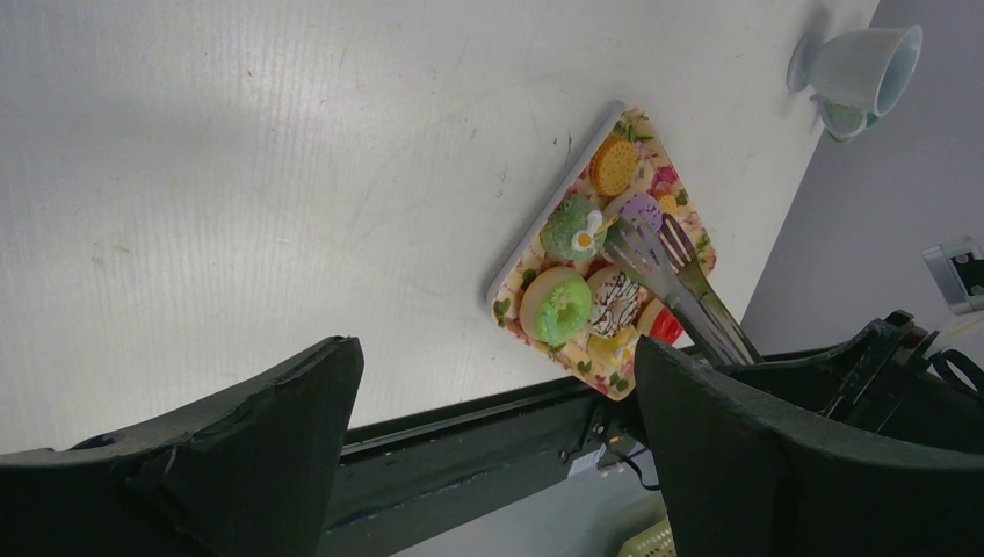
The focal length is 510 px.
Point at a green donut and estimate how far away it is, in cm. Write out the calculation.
Position in the image: (569, 223)
Endpoints: (556, 256), (595, 205)
Apparent span = √((595 − 556)² + (256 − 205)²) = 64 px
Physical span ≈ 5.1 cm
Depth = focal length × physical span / apparent span = 510 × 5.1 / 64 = 40.6 cm
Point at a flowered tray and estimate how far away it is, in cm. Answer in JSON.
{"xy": [653, 179], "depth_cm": 48.3}
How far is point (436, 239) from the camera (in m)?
0.358
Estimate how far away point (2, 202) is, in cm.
21.0
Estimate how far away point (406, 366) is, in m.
0.389
